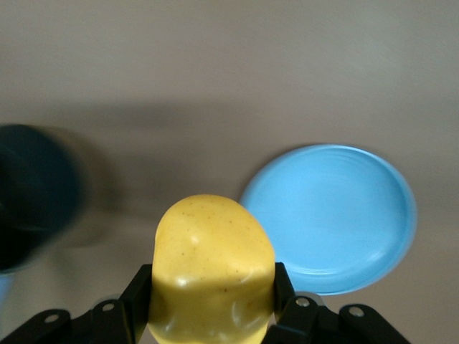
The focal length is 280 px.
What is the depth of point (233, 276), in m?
0.130
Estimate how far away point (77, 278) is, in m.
0.421
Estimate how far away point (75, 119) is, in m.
0.340
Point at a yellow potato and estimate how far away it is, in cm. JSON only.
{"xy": [212, 297], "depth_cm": 12.8}
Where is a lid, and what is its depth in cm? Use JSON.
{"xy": [333, 207], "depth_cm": 33.1}
